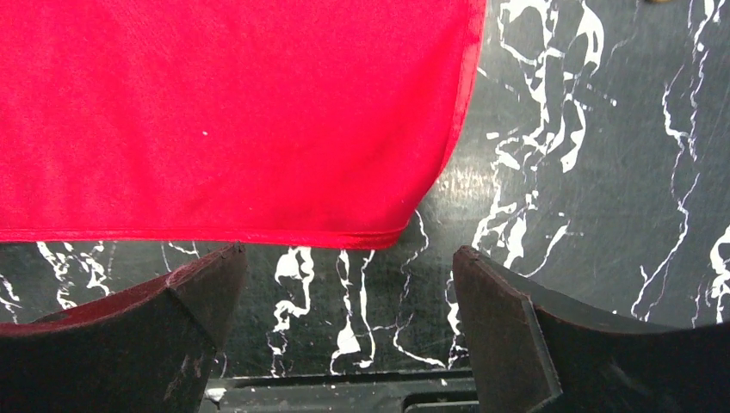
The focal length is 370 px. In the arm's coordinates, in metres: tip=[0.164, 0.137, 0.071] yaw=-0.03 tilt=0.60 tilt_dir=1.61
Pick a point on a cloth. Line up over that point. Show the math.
Cloth: at (247, 120)
Going straight down, the gripper lands at: (354, 212)
Error right in the image ≈ -0.055 m
Error up in the image ≈ 0.049 m
Image right, in the arm's axes = (cos(yaw), sin(yaw)) = (cos(-0.03), sin(-0.03)) = (1.000, -0.030)
Image up, in the arm's axes = (-sin(yaw), cos(yaw)) = (0.030, 1.000)
Move = error right · image right + error up · image up = -0.055 · (1.000, -0.030) + 0.049 · (0.030, 1.000) = (-0.054, 0.051) m
Target = tip + move = (0.164, 0.137) + (-0.054, 0.051) = (0.110, 0.188) m
Distance to move = √((-0.054)² + 0.051²) = 0.074 m
Lined up before the move (within 0.02 m)? 0.074 ≥ 0.02, so no
